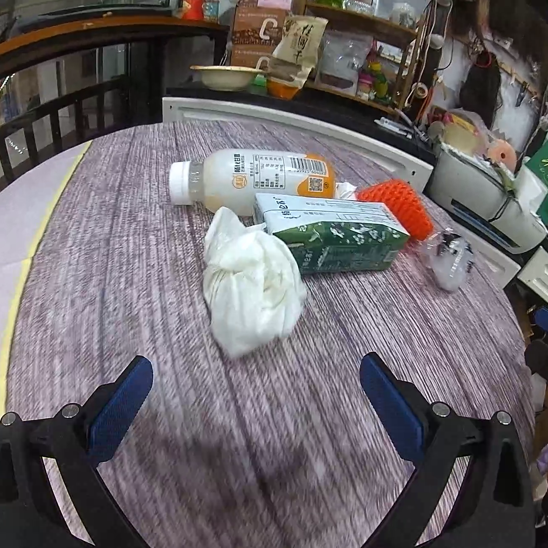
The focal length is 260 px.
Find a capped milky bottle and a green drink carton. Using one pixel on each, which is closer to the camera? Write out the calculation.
Capped milky bottle: at (251, 179), depth ≈ 19.3 cm
Green drink carton: at (336, 236), depth ≈ 16.5 cm
Depths: 16.5 < 19.3
Closer to the camera: green drink carton
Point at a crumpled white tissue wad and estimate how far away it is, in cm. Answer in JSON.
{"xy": [251, 287], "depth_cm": 13.2}
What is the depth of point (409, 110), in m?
0.62
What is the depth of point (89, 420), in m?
0.06
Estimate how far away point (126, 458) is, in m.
0.10
